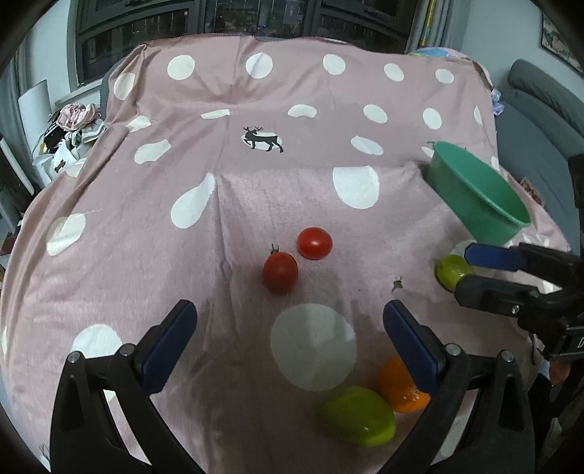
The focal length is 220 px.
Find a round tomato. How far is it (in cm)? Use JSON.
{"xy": [315, 242], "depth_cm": 19.1}
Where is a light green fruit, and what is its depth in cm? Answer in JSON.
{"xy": [357, 417], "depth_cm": 8.9}
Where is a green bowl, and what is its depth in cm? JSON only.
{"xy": [473, 190], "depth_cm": 19.5}
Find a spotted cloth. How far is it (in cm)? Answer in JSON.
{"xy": [177, 206], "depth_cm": 22.2}
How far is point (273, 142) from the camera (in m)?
0.34
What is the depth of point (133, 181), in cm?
23.9
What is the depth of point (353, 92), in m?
0.49
